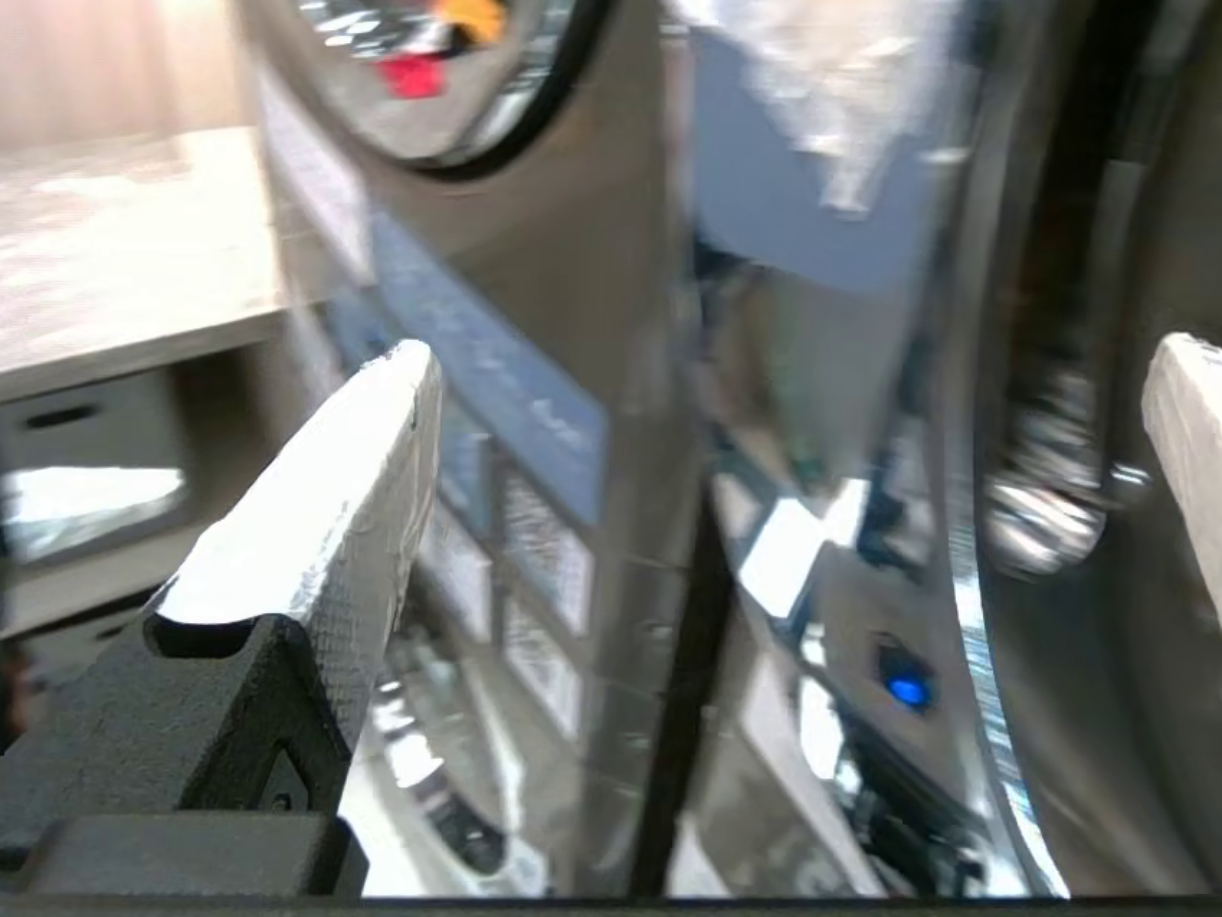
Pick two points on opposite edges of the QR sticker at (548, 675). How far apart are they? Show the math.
True size ≈ 9.5 cm
Endpoints: (506, 621), (579, 714)
Size in pixels = √((579 - 506)² + (714 - 621)²) = 118 px
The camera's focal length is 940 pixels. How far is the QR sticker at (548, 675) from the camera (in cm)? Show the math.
Depth = focal length · true size / size in pixels = 940 · 9.5 / 118 = 75.7 cm
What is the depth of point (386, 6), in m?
0.548
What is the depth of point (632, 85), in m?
0.406
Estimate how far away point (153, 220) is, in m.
1.184
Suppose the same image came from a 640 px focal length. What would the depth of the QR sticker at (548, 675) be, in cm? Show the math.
Depth = focal length · true size / size in pixels = 640 · 9.5 / 118 = 51.5 cm
